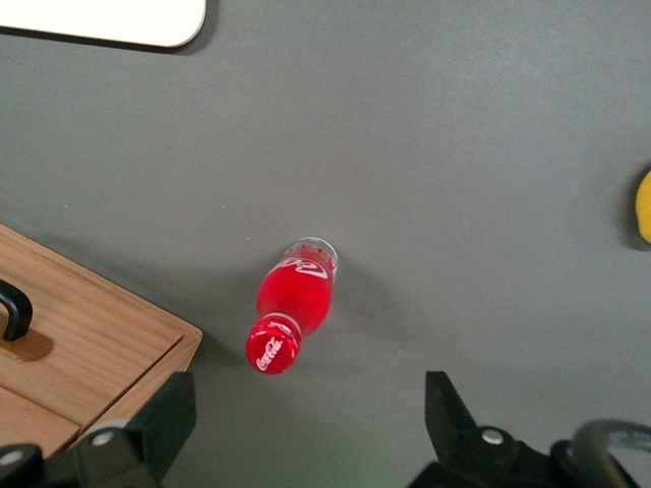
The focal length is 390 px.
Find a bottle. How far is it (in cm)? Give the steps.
Pixel: (295, 295)
Opposite edges: (258, 294), (325, 317)
Apparent size = sqrt((325 - 258)**2 + (317 - 294)**2) = 71 px
Real size ~ 4.8 cm
Distance from the camera = focal length * real size / apparent size = 390 * 4.8 / 71 = 26.4 cm
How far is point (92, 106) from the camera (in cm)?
36.8
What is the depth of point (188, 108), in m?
0.365
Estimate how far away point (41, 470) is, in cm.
9.3
